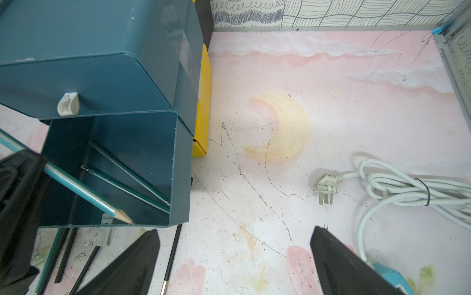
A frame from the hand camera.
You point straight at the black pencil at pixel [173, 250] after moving 101 mm to the left and 182 mm down.
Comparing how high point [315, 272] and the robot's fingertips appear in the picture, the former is lower.
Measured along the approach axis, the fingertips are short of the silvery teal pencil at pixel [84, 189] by 44 mm.
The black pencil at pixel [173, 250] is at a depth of 274 mm.
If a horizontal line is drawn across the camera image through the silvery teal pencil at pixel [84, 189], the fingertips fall below it.
